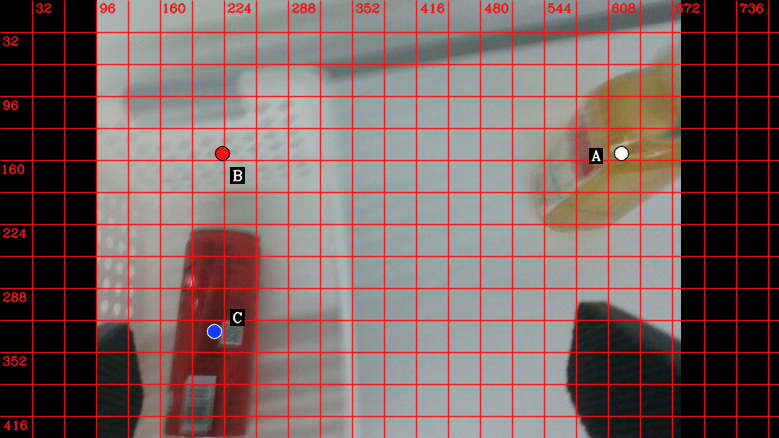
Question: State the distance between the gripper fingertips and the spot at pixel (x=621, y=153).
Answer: Close to 25.4 cm.

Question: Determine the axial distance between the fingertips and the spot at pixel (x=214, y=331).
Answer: The spot at pixel (x=214, y=331): 21.0 cm.

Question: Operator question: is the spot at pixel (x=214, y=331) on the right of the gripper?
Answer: No.

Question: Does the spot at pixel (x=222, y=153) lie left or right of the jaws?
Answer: Left for the spot at pixel (x=222, y=153).

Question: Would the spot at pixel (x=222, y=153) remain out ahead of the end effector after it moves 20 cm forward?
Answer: Yes.

